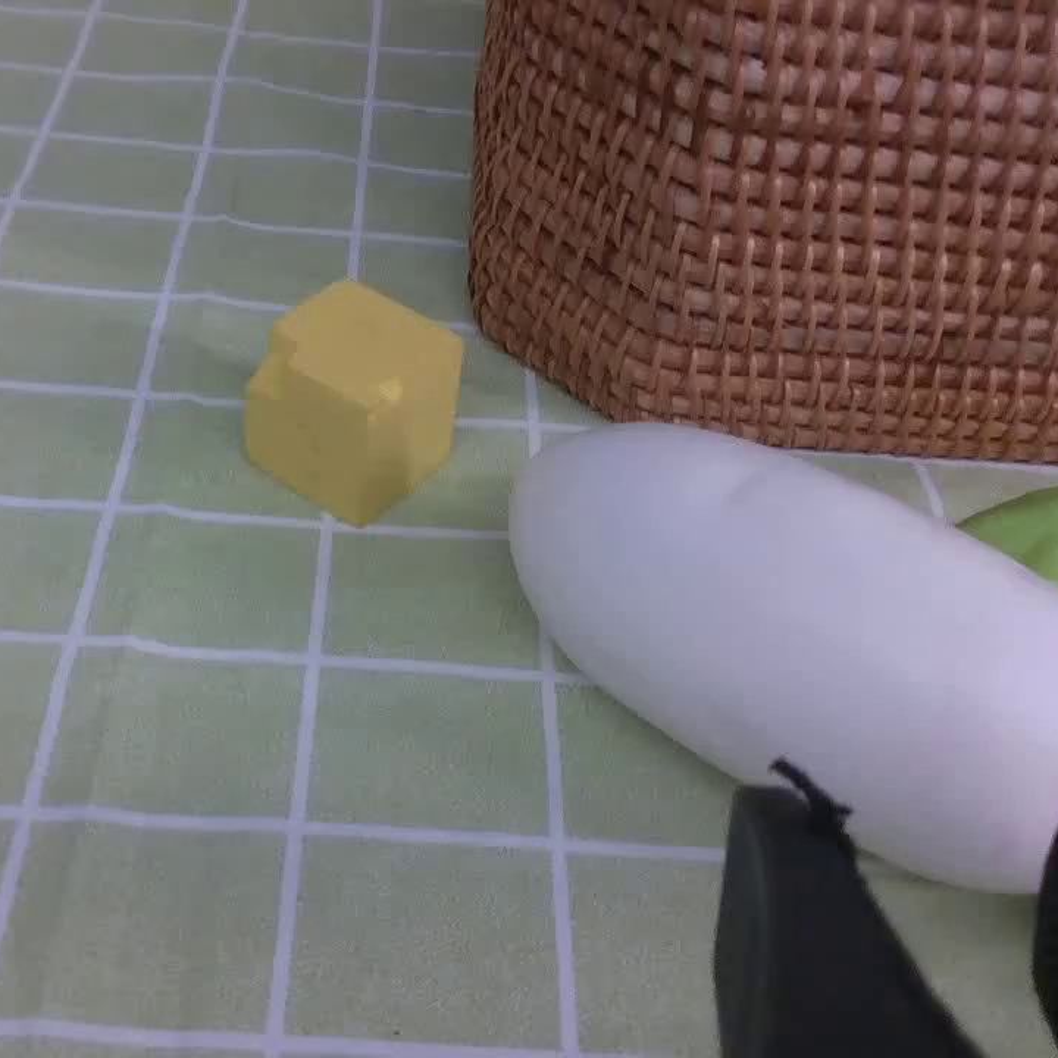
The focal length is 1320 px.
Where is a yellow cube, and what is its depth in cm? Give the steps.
Position in the image: (351, 394)
Edges: (306, 498), (403, 308)
Size in the image = sqrt((403 - 306)^2 + (498 - 308)^2) = 213 px
Actual size ≈ 4.6 cm
Distance from the camera = focal length * actual size / size in the image = 1320 * 4.6 / 213 = 28.5 cm
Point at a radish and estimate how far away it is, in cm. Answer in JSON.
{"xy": [803, 622], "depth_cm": 21.5}
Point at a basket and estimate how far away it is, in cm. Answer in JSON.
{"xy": [933, 229], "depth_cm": 27.6}
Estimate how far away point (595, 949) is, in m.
0.22
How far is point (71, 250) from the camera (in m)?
0.35
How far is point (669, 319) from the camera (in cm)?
29.2
